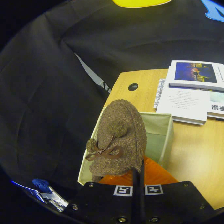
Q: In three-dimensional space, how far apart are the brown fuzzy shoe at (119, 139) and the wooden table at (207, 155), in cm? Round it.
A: 31 centimeters
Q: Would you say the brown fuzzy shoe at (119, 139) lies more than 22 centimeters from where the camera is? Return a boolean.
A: False
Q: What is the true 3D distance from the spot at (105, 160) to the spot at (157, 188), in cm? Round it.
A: 7 centimeters
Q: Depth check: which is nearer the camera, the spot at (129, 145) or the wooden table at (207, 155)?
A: The spot at (129, 145)
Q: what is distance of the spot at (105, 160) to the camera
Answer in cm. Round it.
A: 11 centimeters
